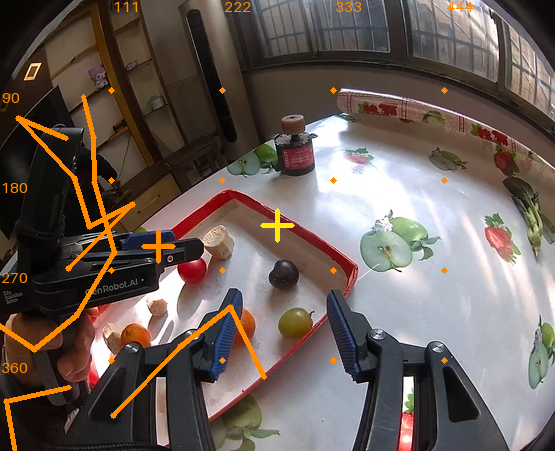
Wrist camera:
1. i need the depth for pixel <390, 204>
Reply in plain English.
The camera is separated from pixel <390, 204> by 25.3cm.
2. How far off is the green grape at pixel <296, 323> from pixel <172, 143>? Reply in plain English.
Between pixel <172, 143> and the green grape at pixel <296, 323>, the distance is 205.1cm.
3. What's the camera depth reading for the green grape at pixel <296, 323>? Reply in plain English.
The z-distance from the camera to the green grape at pixel <296, 323> is 15.9cm.
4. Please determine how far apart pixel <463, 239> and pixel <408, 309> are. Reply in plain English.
distance from pixel <463, 239> to pixel <408, 309> is roughly 12.8cm
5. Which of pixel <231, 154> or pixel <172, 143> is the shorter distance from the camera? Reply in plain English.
In this photo, of pixel <231, 154> and pixel <172, 143>, the one closer to the camera is pixel <172, 143>.
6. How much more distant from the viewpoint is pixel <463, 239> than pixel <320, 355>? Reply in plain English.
Subtracting the depth of pixel <320, 355> from that of pixel <463, 239> gives 3.6cm.
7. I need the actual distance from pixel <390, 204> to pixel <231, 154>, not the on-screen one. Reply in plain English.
The 3D distance between pixel <390, 204> and pixel <231, 154> comes to 193.5cm.
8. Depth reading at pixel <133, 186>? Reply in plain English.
The z-distance from the camera to pixel <133, 186> is 149.6cm.
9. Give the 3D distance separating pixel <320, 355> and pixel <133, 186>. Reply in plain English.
Straight-line distance, pixel <320, 355> to pixel <133, 186>: 197.9cm.
